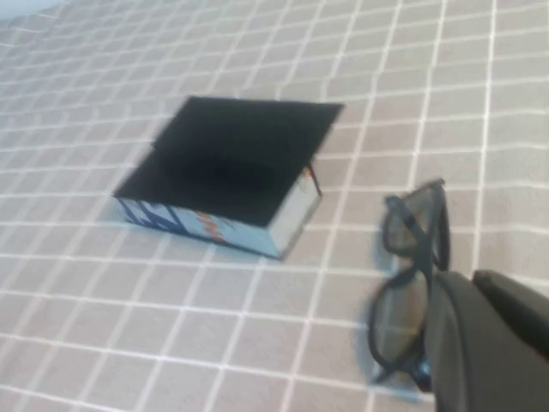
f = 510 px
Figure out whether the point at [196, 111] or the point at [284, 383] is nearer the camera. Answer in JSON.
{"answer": "point at [284, 383]"}
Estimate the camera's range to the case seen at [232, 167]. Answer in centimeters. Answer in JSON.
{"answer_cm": 41.1}
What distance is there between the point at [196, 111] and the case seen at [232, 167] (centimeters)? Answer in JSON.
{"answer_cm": 10.7}
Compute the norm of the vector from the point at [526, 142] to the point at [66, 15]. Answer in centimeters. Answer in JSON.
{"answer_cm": 86.5}
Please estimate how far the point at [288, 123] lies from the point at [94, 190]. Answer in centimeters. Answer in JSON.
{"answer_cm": 23.0}
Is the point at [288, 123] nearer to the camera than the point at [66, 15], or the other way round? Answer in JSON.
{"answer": "point at [288, 123]"}
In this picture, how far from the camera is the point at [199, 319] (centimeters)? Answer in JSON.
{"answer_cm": 36.7}
